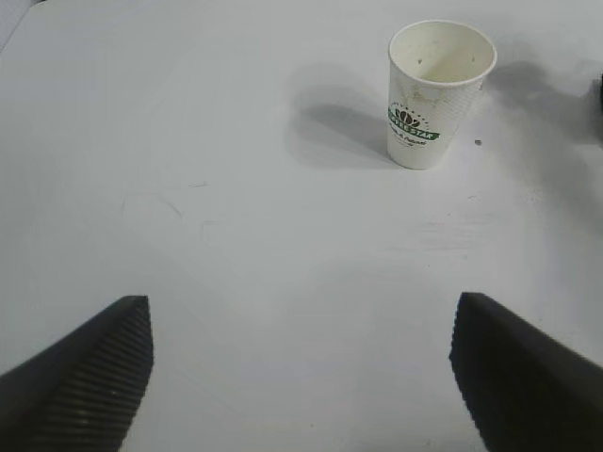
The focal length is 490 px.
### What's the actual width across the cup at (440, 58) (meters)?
0.076 meters

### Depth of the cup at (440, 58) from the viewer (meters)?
0.436 meters

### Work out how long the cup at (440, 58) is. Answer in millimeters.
129 millimeters

